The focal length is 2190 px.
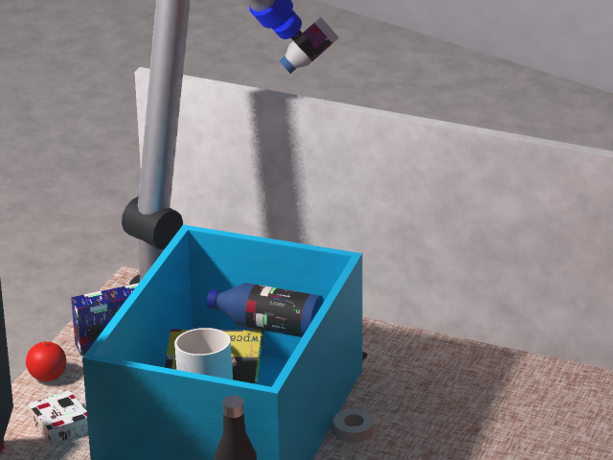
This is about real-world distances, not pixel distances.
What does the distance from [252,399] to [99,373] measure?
0.777 feet

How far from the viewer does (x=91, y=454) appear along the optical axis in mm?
3264

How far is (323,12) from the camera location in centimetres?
671.0

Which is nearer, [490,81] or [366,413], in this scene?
[366,413]

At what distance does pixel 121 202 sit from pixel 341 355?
240.8 cm

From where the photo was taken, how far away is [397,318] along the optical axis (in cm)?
378.1

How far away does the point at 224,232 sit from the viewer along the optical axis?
11.413 feet

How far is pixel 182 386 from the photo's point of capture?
3142 mm

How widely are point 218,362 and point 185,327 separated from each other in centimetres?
31.4

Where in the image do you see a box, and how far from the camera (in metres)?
(58, 417), 3.381 metres

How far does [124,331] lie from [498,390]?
0.615 m

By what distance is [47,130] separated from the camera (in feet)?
19.927

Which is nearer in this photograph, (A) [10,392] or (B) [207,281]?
(A) [10,392]

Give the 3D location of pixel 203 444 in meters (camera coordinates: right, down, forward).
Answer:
(-0.150, 0.311, 3.182)

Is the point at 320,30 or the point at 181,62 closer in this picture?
the point at 181,62

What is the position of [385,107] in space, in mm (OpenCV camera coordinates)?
(222, -344, 6161)

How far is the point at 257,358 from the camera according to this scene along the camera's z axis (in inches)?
131.27

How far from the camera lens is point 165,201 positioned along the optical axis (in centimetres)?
361.0
